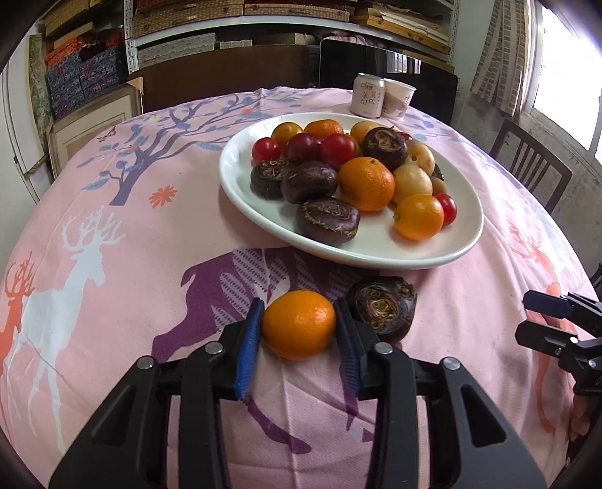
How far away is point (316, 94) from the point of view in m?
0.475

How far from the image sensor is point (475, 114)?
0.995 metres

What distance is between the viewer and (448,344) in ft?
0.390

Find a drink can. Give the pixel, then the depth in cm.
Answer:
(367, 94), 36.1 cm

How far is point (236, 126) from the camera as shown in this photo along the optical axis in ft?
1.080

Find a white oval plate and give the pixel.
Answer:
(376, 252)

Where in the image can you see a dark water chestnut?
(382, 309)

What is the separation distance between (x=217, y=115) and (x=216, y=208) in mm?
293

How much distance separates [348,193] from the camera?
0.168 m

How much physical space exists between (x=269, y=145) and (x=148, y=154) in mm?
200

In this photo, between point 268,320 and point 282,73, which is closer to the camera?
point 268,320

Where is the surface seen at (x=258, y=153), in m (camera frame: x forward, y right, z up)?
(0.205, -0.037, 0.090)

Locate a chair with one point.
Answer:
(526,166)

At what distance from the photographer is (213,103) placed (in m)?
0.417

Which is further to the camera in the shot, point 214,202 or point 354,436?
point 214,202

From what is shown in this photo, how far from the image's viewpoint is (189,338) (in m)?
0.118

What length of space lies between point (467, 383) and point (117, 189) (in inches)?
13.20

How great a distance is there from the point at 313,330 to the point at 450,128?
0.545 m

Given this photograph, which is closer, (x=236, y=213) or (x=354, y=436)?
(x=354, y=436)

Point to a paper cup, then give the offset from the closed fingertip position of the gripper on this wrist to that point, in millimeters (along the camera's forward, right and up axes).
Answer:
[399, 98], offset (234, 207, 338)

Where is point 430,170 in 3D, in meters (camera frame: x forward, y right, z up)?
(0.183, 0.124, 0.073)

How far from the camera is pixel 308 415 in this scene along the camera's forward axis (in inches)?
3.75
